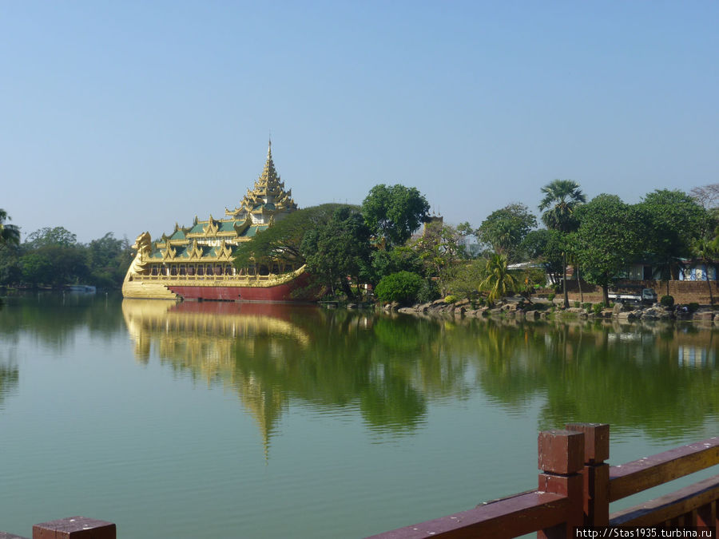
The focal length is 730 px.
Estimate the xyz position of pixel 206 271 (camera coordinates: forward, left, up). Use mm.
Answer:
(58844, 12402, -194)

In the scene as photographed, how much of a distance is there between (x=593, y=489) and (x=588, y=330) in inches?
1055

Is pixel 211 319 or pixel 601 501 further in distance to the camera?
pixel 211 319

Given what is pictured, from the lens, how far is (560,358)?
20078mm

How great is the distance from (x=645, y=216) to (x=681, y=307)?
15.6ft

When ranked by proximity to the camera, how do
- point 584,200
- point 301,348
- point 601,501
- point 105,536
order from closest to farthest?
point 105,536 → point 601,501 → point 301,348 → point 584,200

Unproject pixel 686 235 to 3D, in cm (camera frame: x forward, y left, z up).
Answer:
(3788, -1707, 179)

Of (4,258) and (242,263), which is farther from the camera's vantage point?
(4,258)

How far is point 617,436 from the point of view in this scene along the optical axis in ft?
35.4

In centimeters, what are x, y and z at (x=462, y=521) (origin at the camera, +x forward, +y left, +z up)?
(310, -44, -108)

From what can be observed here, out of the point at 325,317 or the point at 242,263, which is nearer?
the point at 325,317

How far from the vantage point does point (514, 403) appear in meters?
13.4

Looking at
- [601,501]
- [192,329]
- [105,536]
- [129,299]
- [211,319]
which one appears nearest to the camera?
[105,536]

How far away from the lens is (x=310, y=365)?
18438mm

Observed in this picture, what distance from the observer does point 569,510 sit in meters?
3.54

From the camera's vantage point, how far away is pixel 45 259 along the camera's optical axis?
73125 millimetres

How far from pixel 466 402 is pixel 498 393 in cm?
127

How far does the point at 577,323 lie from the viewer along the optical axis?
33.2m

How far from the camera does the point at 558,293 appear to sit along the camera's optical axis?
1694 inches

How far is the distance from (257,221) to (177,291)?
8.55m

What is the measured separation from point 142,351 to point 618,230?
2354 centimetres

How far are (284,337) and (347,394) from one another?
38.7 feet

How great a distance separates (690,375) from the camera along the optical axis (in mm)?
16672
